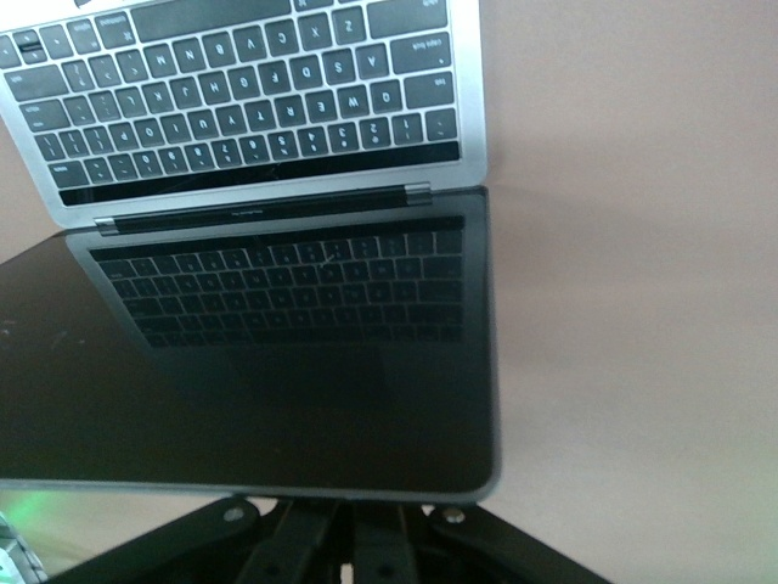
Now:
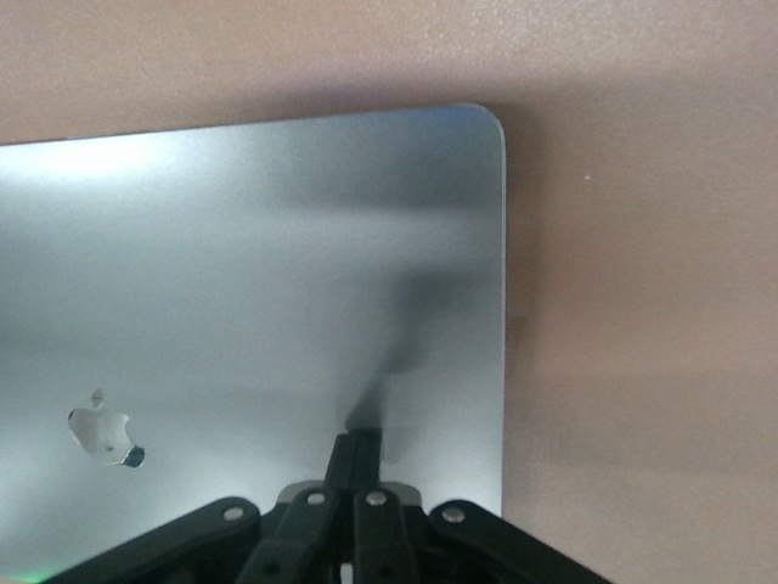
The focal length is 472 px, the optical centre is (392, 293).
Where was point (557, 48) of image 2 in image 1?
out of view
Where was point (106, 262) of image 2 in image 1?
out of view
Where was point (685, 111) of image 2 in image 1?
out of view
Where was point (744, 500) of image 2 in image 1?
[644, 0]
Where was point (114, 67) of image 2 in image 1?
out of view
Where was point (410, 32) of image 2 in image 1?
out of view
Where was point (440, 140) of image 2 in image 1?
out of view
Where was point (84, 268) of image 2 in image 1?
out of view
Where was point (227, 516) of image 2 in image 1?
on the gripper
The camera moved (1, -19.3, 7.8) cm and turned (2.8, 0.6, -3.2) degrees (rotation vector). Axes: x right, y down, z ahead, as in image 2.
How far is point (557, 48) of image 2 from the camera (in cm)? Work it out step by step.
Same point in image 1: out of view, so can't triangulate
Depth by eye ≈ 11.2 cm
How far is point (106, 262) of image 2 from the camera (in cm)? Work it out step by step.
Same point in image 1: out of view, so can't triangulate
Depth by eye ≈ 15.0 cm
